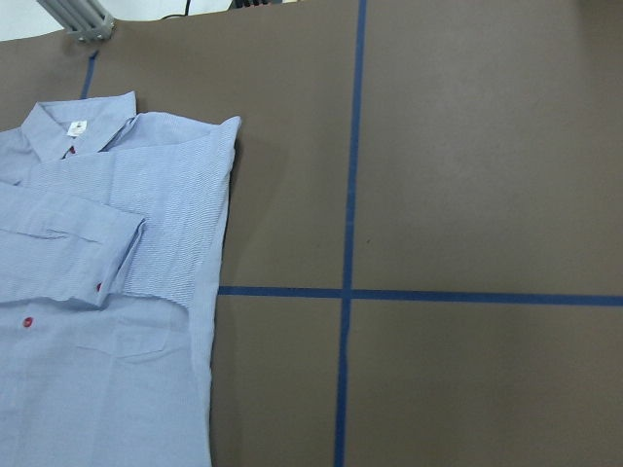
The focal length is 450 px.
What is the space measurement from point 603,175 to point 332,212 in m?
0.273

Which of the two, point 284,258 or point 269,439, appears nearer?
point 269,439

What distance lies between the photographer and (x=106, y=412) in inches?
19.12

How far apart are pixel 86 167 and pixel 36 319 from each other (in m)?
0.202

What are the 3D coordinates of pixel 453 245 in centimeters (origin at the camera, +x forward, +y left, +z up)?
(45.7, -14.2, -1.4)

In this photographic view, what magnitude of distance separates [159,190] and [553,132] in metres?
0.455

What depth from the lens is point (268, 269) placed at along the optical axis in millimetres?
497

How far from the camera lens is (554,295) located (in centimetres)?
42.1

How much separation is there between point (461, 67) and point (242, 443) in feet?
1.547

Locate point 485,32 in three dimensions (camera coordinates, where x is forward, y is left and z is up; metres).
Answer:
(0.525, -0.201, 0.233)

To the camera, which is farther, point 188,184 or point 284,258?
point 188,184

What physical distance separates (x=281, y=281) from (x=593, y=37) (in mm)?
434

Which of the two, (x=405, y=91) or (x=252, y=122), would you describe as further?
(x=252, y=122)

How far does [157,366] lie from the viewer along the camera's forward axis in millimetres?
489

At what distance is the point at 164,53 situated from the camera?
2.089 ft

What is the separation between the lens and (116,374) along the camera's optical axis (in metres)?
0.497

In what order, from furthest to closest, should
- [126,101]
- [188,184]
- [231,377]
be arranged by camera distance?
[126,101], [188,184], [231,377]

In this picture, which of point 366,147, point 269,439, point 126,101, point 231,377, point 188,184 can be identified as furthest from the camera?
point 126,101

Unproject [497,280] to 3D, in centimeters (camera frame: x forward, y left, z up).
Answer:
(43.6, -17.9, -4.7)

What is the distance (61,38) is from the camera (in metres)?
0.697

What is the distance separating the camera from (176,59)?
0.628 m

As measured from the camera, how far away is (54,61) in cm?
68.5

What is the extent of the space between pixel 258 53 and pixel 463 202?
1.093ft
